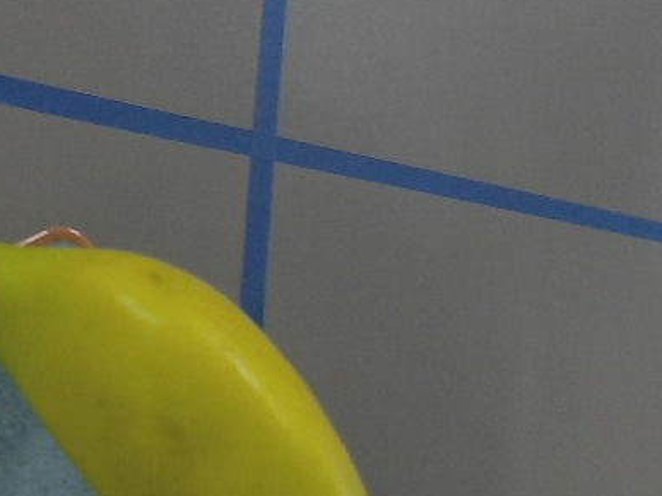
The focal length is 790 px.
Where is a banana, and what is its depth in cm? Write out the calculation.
Pixel: (214, 459)
Opposite edges: (88, 478), (257, 326)
Size in the image = √((257 − 88)² + (478 − 326)²) = 227 px
Actual size ≈ 4.0 cm
Distance = focal length × actual size / size in the image = 790 × 4.0 / 227 = 13.9 cm
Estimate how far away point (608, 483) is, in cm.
34.9
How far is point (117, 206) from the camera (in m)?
0.276
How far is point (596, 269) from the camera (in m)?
0.363
